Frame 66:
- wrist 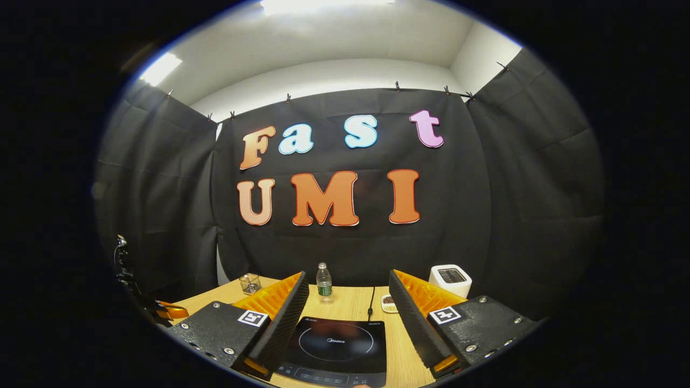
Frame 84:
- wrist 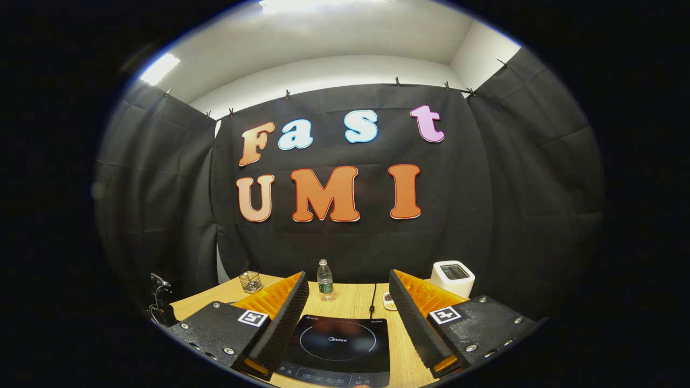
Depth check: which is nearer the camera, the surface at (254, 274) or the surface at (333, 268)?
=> surface at (254, 274)
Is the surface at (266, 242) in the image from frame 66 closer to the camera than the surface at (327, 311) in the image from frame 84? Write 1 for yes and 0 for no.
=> 0
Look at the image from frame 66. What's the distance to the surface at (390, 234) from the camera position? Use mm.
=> 782
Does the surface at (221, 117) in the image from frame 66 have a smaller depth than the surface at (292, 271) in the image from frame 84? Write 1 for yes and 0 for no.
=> 0
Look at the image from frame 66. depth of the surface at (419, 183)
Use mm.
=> 787
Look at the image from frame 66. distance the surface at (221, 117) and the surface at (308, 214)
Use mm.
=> 1383
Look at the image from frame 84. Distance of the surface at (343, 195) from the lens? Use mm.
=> 820
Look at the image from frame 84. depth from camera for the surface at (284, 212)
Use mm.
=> 865
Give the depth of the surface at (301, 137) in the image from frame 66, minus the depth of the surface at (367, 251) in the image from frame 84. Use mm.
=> 139
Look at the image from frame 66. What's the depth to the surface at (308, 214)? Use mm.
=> 852
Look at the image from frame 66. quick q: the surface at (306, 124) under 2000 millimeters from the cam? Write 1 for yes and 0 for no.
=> 1
